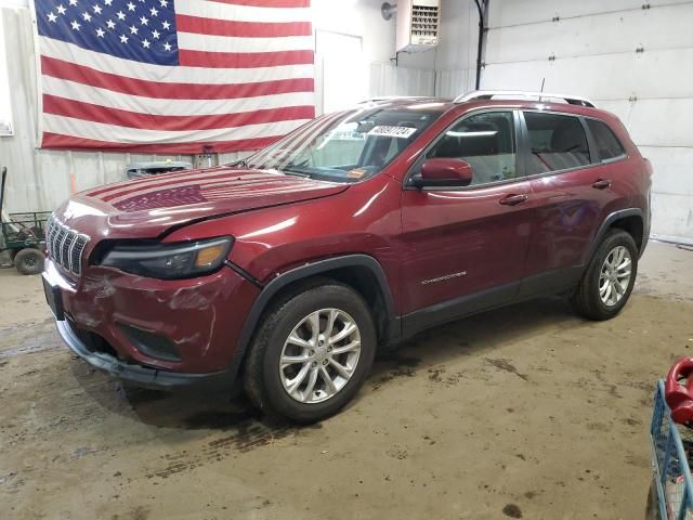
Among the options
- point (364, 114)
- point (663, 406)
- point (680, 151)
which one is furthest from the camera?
point (680, 151)

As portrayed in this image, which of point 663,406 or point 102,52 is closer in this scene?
point 663,406

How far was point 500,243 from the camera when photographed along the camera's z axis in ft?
10.3

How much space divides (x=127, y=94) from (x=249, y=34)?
1.82 m

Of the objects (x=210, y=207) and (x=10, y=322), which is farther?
(x=10, y=322)

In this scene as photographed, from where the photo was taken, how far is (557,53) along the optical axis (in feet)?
26.5

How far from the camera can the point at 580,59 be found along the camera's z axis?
25.7 feet

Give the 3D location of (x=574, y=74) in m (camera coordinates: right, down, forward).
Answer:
(3.42, -2.79, 7.95)

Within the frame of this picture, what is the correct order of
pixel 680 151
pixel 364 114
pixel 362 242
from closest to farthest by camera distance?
pixel 362 242
pixel 364 114
pixel 680 151

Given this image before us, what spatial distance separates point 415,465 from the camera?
2.35m

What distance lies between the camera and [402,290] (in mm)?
2775

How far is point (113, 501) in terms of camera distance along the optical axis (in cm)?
210

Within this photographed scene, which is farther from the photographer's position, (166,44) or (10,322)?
(166,44)

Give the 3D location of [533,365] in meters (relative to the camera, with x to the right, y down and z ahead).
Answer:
(1.18, 0.67, 3.36)

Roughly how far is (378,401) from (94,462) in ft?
4.59

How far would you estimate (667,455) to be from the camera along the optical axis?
1.53m

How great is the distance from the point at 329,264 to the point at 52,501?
1477 mm

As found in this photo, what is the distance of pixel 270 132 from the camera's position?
7348 millimetres

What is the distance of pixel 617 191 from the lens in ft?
12.5

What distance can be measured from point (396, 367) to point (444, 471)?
100 centimetres

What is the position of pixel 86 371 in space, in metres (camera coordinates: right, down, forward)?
(-1.55, 0.66, 3.16)

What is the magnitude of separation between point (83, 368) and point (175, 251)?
1.52 metres

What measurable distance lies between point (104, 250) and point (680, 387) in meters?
2.20
